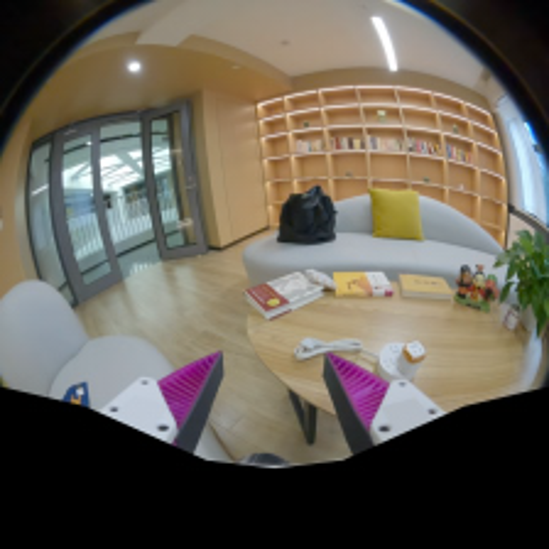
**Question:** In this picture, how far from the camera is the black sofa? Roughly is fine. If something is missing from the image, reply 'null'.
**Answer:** null

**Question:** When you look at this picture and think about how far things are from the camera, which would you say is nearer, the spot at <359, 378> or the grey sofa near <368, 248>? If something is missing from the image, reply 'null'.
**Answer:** Looks like the spot at <359, 378>.

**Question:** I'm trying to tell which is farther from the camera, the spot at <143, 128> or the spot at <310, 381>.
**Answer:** I'd go with the spot at <143, 128>.

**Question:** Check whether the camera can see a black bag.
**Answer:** Yep.

